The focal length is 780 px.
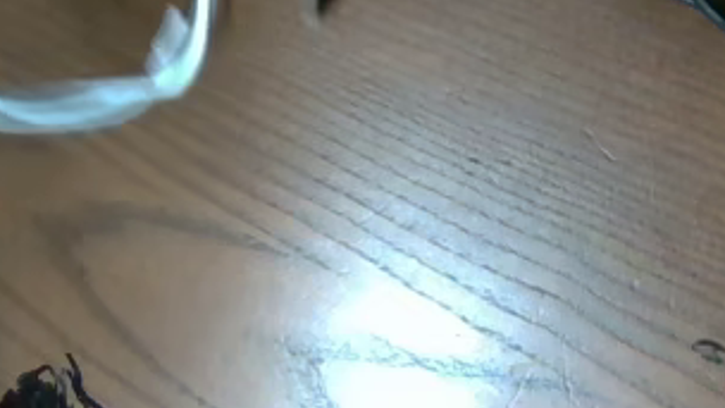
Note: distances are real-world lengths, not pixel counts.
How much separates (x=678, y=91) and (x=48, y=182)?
23.6cm

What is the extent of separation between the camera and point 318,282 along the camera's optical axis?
11.05 inches

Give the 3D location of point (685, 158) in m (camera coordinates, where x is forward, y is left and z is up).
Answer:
(0.232, -0.098, 0.014)

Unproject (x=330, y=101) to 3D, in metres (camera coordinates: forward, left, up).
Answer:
(0.266, 0.011, 0.035)

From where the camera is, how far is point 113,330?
1.030ft

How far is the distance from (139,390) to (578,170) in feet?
0.633

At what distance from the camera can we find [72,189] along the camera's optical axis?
1.007 ft

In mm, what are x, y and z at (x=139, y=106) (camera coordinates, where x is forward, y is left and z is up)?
(290, 83, 37)

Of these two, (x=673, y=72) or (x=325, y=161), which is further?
(x=325, y=161)

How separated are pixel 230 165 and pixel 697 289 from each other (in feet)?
0.536

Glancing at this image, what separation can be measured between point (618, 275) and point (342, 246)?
94 mm

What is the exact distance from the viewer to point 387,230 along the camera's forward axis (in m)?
0.268

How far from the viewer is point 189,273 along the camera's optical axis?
29.8 cm

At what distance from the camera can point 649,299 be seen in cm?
24.4

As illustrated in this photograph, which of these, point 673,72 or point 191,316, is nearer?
point 673,72

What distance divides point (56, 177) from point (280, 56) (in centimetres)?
10.9

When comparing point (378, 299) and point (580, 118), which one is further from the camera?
point (378, 299)

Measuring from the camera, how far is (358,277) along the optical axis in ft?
0.902

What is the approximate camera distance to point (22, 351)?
13.06 inches

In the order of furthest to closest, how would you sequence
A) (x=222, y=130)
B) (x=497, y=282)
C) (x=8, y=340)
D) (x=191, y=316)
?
1. (x=8, y=340)
2. (x=191, y=316)
3. (x=222, y=130)
4. (x=497, y=282)

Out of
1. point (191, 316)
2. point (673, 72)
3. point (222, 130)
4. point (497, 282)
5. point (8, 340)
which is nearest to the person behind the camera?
point (673, 72)

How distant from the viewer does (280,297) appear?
0.941 ft
